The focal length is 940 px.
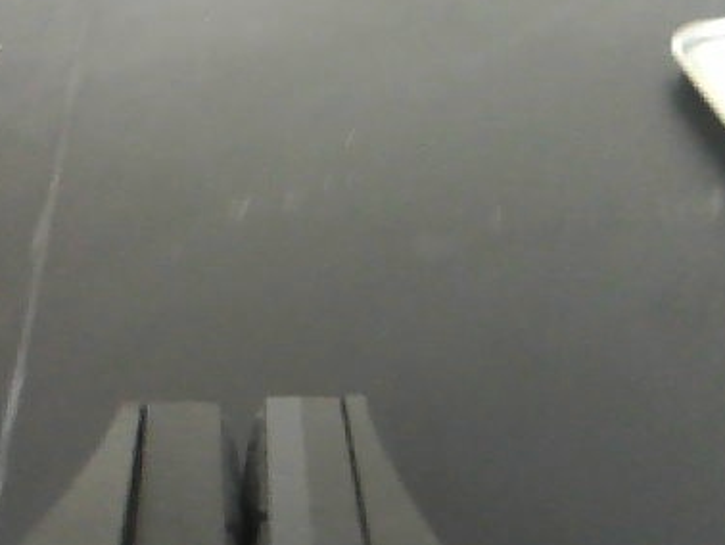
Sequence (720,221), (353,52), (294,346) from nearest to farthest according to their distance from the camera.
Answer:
(294,346), (720,221), (353,52)

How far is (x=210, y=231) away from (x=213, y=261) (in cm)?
1.9

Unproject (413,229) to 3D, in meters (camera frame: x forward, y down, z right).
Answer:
(0.348, -0.016, 0.018)

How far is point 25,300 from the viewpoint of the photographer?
340mm

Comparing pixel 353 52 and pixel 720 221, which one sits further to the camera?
pixel 353 52

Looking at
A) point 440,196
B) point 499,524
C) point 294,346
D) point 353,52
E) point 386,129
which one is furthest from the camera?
point 353,52

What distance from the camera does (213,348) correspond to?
0.311m

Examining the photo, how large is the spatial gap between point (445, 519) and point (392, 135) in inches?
7.34

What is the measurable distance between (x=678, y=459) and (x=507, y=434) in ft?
0.141

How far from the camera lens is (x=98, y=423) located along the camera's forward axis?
291mm

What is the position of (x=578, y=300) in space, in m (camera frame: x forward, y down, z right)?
(0.312, 0.008, 0.067)

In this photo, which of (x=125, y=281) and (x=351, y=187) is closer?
(x=125, y=281)

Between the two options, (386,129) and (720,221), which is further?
(386,129)

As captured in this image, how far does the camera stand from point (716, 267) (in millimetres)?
317

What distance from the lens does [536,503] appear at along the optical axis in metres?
0.258

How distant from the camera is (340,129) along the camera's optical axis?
0.404m

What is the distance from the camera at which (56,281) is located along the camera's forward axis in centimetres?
34.7

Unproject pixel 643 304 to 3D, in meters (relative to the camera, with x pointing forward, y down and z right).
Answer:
(0.309, 0.009, 0.086)

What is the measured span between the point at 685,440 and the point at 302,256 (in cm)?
13.9

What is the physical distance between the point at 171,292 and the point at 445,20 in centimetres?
21.7

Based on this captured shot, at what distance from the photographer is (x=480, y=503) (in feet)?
0.847

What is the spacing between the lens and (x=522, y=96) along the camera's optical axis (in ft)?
1.337

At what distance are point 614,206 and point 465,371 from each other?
0.093 metres
